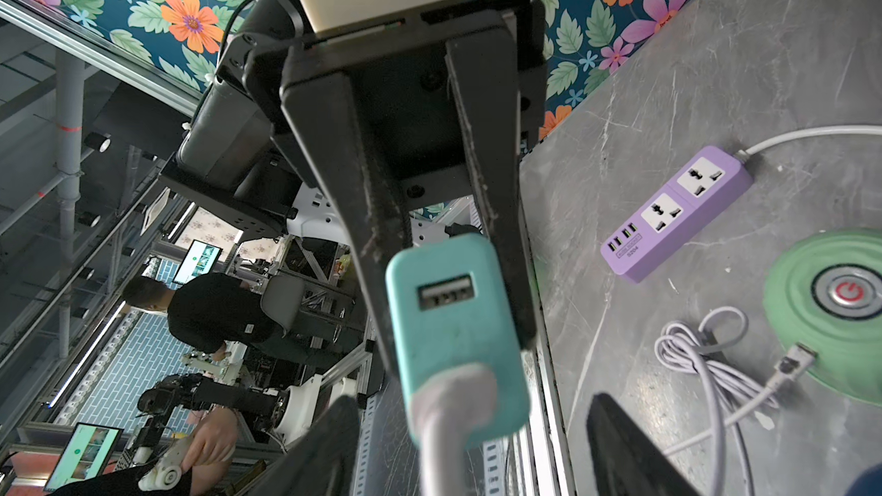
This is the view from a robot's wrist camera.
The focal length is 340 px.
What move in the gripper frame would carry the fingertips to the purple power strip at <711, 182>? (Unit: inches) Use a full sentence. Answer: In the end effector's own frame, reaching the purple power strip at <711, 182> takes a move of 9.8in right, 1.4in down and 10.4in forward.
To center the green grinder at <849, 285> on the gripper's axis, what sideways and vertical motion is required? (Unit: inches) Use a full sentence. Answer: In the gripper's own frame, pointing the fingers straight at the green grinder at <849, 285> calls for a shift of 8.2in right and 1.0in down.
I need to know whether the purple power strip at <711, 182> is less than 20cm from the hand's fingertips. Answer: No
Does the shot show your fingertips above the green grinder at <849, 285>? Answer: No.
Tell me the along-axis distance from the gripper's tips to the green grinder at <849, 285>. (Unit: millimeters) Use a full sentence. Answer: The axial distance from the jaws to the green grinder at <849, 285> is 88mm.
